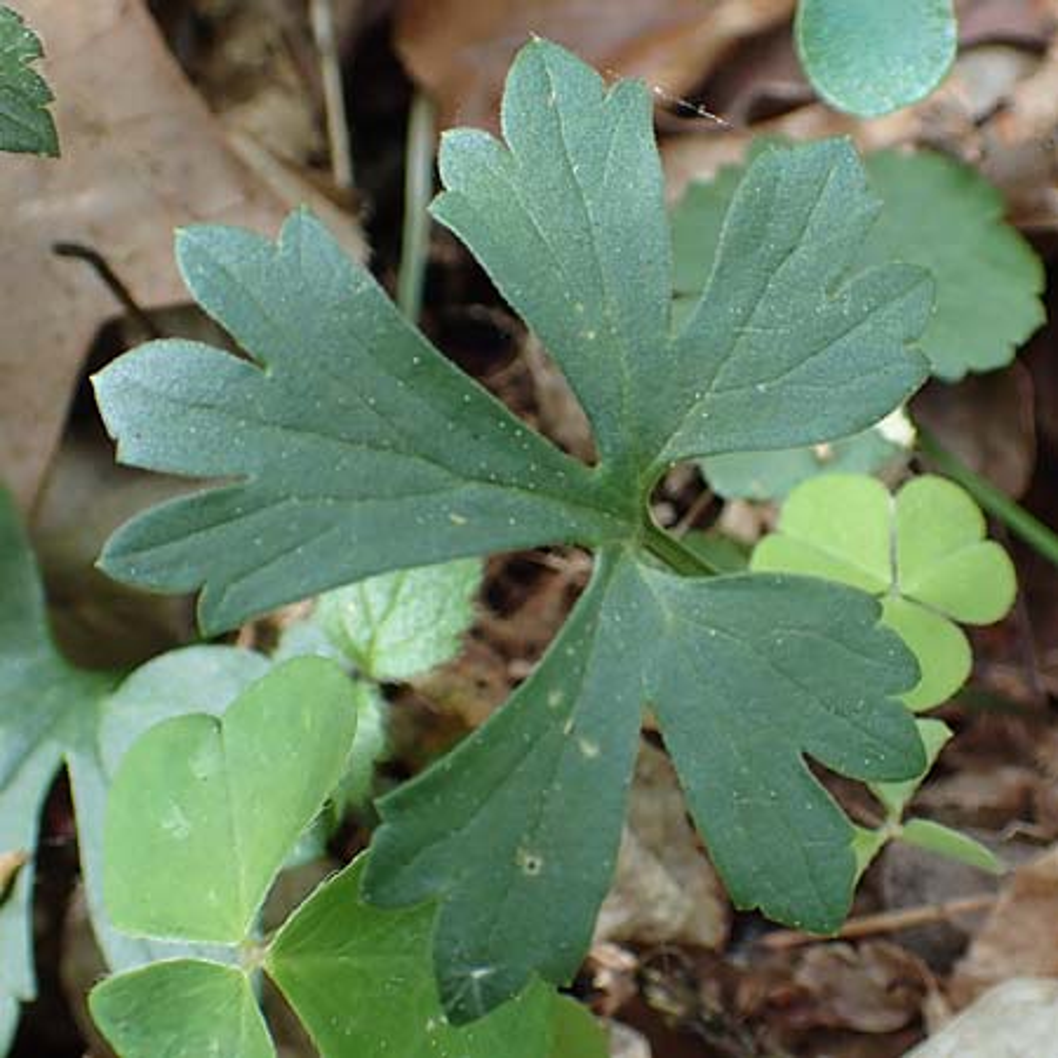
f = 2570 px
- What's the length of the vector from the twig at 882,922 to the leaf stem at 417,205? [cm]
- In the real scene, the twig at 882,922 and the leaf stem at 417,205 are separated by 6.4 cm, point to point.
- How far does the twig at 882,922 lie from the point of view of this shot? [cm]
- The twig at 882,922 sits 17.2 cm from the camera.
